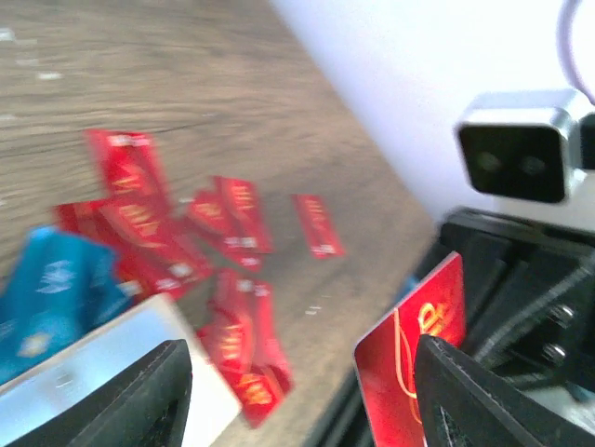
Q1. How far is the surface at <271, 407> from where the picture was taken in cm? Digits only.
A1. 28.9

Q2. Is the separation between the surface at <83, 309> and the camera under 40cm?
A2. Yep.

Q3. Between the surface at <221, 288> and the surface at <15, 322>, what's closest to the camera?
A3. surface at <15, 322>

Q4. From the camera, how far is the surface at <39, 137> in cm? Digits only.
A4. 27.3

